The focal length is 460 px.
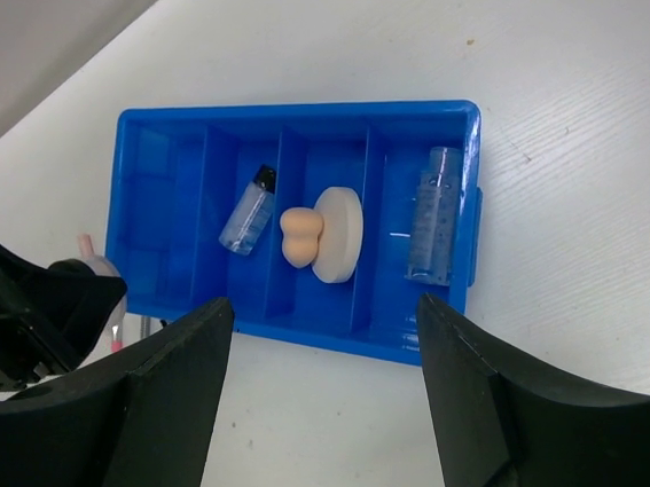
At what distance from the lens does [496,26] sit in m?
0.401

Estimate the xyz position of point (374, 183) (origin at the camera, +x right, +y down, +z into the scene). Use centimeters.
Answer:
(4.4, -5.3, 40.7)

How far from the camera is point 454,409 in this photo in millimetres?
101

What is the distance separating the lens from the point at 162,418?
0.092m

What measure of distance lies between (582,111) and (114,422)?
41.6 centimetres

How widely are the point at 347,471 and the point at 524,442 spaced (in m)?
0.425

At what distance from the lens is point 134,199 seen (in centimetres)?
47.0

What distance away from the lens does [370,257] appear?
41.3 cm

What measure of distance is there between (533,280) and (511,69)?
0.187 meters

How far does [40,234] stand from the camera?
2.002 feet

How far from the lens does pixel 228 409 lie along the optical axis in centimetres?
49.3

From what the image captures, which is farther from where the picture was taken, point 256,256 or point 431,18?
point 256,256

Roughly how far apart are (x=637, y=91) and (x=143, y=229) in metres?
0.478

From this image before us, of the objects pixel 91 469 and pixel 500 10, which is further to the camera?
pixel 500 10

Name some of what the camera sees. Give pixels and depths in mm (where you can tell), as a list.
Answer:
- beige sponge (299, 236): 409 mm
- clear-grey cylinder (435, 212)

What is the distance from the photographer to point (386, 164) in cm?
43.2

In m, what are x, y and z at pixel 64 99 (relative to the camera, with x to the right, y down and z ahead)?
(-0.342, -0.190, 0.602)

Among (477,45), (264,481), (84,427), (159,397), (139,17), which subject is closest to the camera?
(84,427)
